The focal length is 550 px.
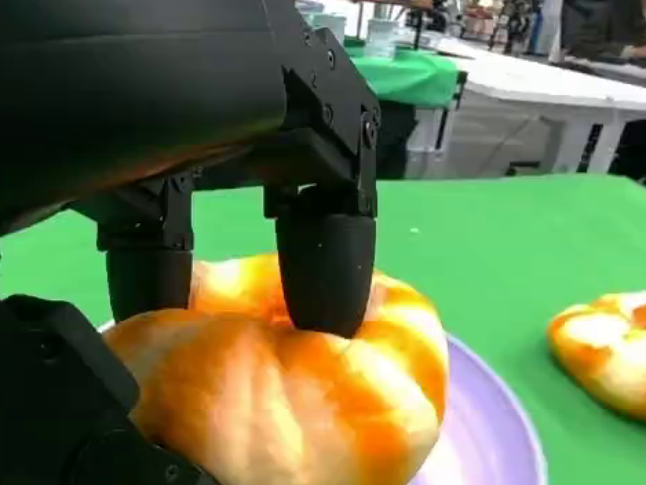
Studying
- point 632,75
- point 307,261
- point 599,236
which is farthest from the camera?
point 632,75

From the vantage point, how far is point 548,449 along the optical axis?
0.797ft

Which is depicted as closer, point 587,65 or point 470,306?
point 470,306

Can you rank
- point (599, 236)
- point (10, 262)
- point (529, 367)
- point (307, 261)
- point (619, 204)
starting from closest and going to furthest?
1. point (307, 261)
2. point (529, 367)
3. point (10, 262)
4. point (599, 236)
5. point (619, 204)

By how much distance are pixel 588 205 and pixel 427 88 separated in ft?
1.265

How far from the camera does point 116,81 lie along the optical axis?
0.064 metres

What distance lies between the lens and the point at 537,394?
0.916ft

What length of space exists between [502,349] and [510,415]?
0.094 metres

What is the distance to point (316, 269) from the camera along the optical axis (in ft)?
0.422

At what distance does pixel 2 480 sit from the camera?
7.2 cm

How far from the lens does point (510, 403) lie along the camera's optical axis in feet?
0.752

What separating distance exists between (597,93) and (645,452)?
0.975m

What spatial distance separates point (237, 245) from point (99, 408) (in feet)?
1.084

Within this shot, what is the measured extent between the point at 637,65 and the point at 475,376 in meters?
2.439

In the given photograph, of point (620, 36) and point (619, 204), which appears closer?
point (619, 204)

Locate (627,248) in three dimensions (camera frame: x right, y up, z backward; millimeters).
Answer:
(264, -6, -483)

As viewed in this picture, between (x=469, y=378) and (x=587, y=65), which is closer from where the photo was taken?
(x=469, y=378)

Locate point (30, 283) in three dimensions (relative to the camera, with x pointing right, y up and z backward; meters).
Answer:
(-0.183, -0.025, -0.329)

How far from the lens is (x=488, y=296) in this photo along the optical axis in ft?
1.226

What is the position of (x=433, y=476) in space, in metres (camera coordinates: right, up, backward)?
(0.044, -0.095, -0.215)

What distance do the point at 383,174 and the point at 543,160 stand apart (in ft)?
1.456

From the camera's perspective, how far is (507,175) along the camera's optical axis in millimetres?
3168

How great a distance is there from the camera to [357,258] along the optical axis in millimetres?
131
